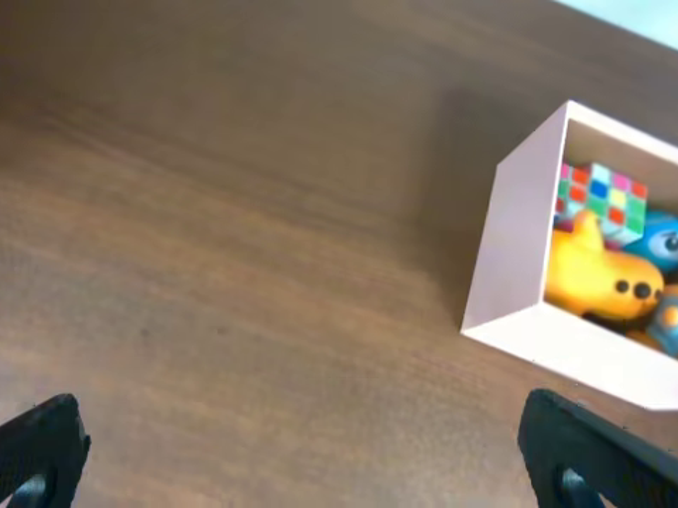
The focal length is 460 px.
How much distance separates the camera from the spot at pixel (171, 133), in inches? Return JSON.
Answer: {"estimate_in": 15.6}
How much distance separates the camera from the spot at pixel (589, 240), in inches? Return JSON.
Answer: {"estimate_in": 15.1}
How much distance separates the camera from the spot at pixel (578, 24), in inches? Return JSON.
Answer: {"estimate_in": 23.0}
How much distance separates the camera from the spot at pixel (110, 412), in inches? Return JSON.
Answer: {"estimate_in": 12.2}
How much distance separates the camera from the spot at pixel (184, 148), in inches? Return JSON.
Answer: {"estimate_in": 15.6}
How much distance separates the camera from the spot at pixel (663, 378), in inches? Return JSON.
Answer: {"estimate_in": 13.9}
